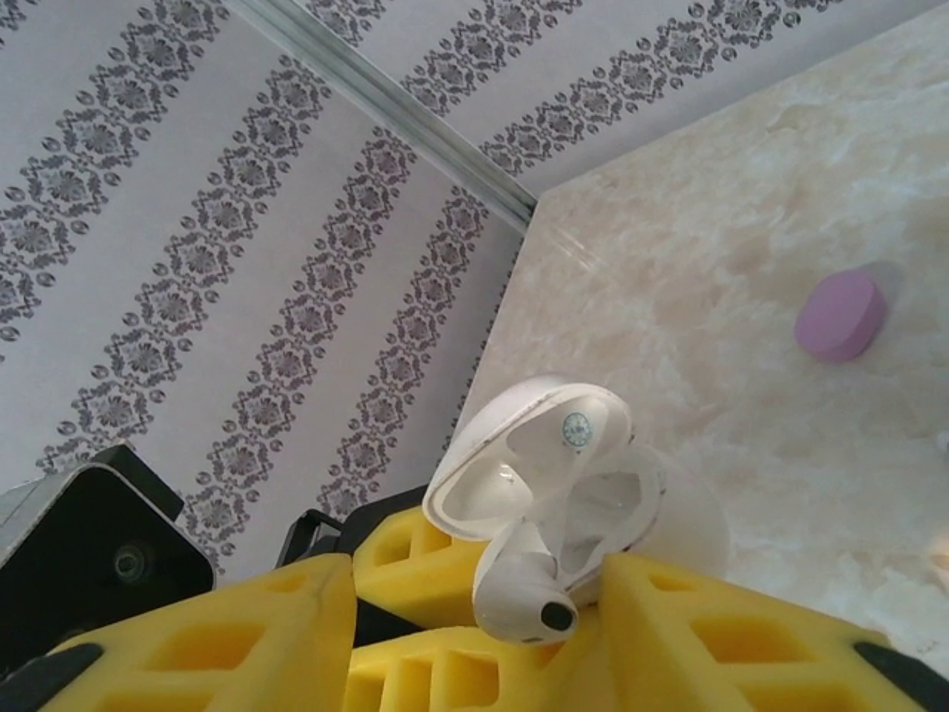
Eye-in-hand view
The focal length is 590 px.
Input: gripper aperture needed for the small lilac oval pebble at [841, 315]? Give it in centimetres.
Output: about 4.6 cm
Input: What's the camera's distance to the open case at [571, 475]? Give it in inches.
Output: about 4.3 in
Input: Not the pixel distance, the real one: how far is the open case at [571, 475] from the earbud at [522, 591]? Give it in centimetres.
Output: about 2.7 cm
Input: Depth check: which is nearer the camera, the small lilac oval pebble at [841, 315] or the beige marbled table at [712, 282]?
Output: the small lilac oval pebble
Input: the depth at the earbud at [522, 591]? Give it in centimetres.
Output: about 8.7 cm
